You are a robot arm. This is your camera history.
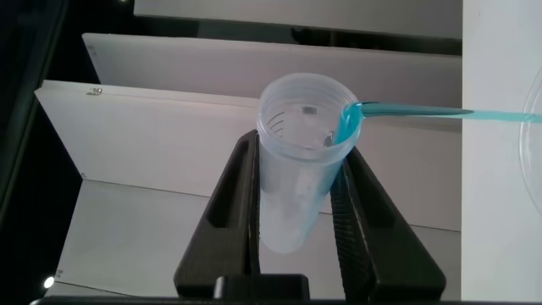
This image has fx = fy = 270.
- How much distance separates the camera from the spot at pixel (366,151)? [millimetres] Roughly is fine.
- 825 mm
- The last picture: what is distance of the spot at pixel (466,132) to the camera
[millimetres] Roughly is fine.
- 298 mm
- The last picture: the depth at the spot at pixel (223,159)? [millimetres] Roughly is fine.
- 974 mm
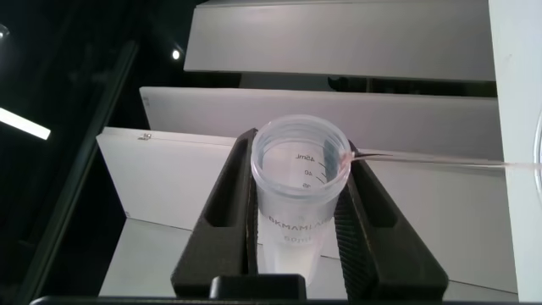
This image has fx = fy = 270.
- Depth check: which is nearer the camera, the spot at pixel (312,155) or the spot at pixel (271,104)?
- the spot at pixel (312,155)
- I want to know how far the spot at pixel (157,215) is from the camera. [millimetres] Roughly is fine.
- 1210 mm
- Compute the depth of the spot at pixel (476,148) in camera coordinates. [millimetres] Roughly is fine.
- 919 mm
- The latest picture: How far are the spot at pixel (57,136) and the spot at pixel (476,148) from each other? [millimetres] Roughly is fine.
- 2669 mm
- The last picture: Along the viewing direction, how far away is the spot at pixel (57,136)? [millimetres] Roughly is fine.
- 2147 mm
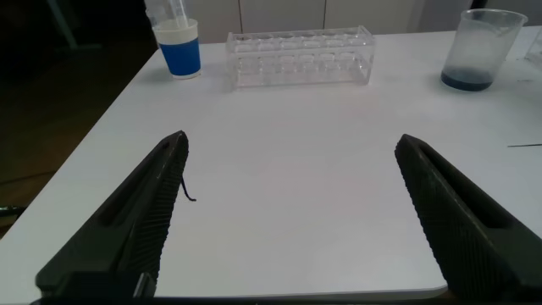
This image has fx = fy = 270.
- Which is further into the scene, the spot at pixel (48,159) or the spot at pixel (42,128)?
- the spot at pixel (42,128)
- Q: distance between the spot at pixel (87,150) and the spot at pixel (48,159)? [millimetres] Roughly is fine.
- 1584 mm
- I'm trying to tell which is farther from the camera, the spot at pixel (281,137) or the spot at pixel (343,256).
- the spot at pixel (281,137)
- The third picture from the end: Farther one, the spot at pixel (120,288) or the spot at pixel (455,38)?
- the spot at pixel (455,38)
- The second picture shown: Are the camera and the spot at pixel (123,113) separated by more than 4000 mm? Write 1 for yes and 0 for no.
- 0
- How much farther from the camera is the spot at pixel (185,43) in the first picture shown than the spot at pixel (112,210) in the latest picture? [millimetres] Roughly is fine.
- 941 mm
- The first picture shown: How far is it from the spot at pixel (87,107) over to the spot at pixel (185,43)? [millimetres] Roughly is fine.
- 416 mm
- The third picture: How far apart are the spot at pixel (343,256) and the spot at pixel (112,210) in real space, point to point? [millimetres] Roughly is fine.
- 205 mm
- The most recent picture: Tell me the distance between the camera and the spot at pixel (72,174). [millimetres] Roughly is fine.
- 330 mm
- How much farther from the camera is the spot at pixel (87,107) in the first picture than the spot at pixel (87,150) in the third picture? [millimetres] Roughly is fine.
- 596 mm
